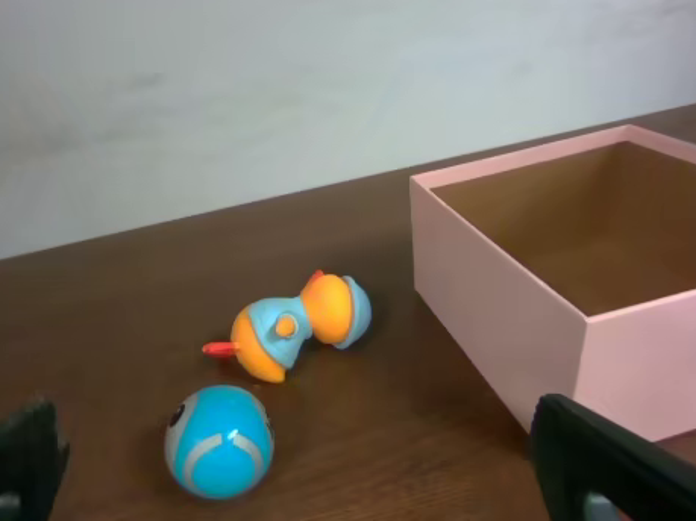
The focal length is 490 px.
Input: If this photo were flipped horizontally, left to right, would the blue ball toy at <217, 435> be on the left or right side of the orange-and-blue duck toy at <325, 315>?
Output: right
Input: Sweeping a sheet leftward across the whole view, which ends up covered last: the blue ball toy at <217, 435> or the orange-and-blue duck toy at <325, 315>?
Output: the blue ball toy
